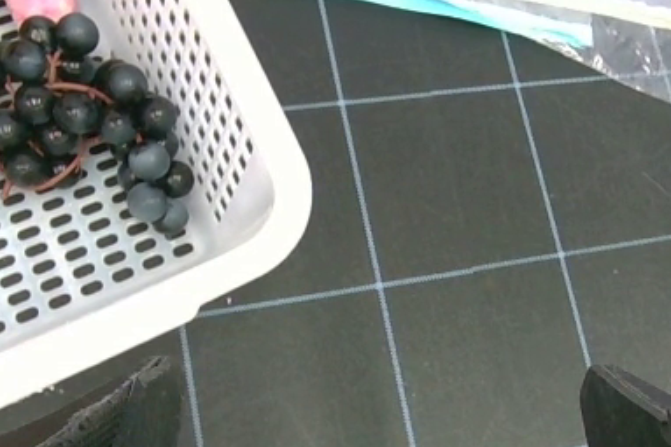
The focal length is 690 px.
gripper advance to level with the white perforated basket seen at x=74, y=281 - 14 cm.
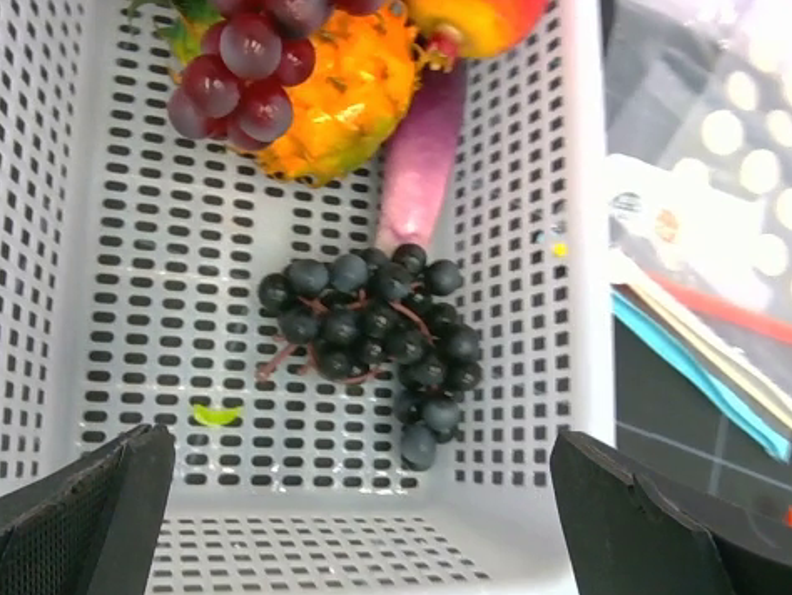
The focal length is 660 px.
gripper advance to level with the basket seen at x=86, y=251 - 16 cm.
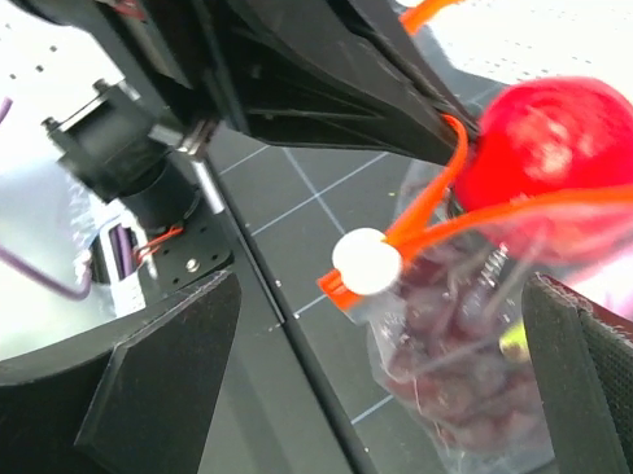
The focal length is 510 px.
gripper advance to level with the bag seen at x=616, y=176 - 4 cm.
